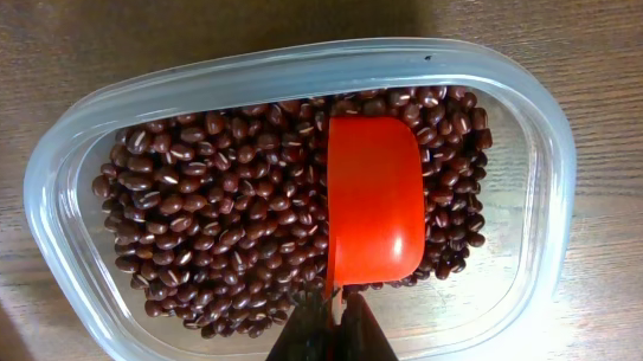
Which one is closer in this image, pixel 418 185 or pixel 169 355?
pixel 418 185

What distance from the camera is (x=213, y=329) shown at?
15.4 centimetres

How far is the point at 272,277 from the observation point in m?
0.15

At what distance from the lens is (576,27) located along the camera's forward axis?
15.5 centimetres

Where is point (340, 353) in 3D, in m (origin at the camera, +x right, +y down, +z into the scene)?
(0.004, 0.033, 0.074)

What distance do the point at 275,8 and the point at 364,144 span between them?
7.8cm

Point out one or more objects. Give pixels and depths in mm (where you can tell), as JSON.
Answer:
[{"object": "clear tub", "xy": [532, 114]}, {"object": "red scoop", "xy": [374, 200], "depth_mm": 112}]

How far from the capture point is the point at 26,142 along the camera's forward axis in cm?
18.6

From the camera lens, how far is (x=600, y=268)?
0.697 ft

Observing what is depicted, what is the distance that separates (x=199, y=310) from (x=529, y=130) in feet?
0.42

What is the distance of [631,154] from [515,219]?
63 millimetres

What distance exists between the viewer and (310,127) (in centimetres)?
12.7

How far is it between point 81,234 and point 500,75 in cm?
13.2

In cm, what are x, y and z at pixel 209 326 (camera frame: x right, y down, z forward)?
(-4.4, 5.7, 15.5)

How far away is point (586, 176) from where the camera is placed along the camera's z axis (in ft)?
0.61

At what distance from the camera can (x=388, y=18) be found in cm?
15.6

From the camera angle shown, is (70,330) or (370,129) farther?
(70,330)

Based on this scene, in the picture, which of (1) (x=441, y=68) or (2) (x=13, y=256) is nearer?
(1) (x=441, y=68)
